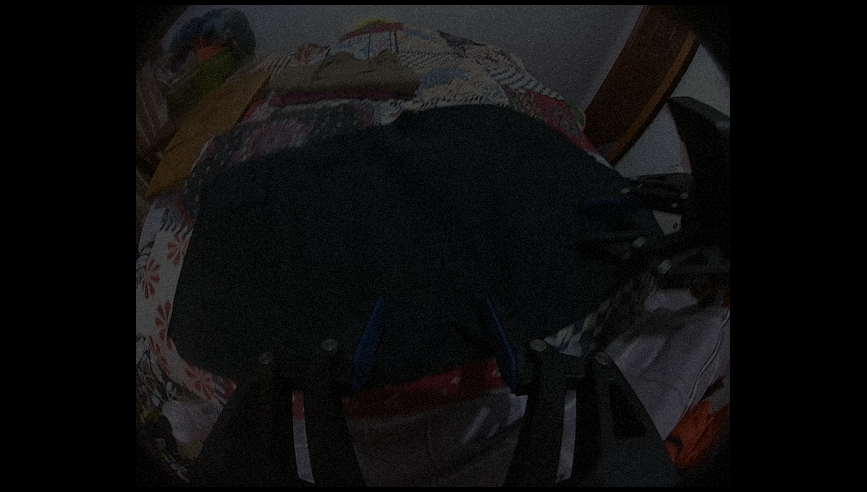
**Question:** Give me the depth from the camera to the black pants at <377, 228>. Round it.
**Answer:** 0.15 meters

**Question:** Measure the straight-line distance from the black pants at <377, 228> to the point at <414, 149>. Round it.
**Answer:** 0.08 meters

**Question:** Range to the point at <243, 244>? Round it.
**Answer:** 0.13 meters

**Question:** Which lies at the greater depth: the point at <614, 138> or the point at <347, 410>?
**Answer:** the point at <614, 138>

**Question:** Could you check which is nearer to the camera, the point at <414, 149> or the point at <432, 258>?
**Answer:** the point at <432, 258>

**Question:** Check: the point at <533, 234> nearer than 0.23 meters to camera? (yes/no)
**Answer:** yes

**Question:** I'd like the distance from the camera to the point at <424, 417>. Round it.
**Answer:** 0.13 meters

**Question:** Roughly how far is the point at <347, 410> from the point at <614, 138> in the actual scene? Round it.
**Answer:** 2.41 meters

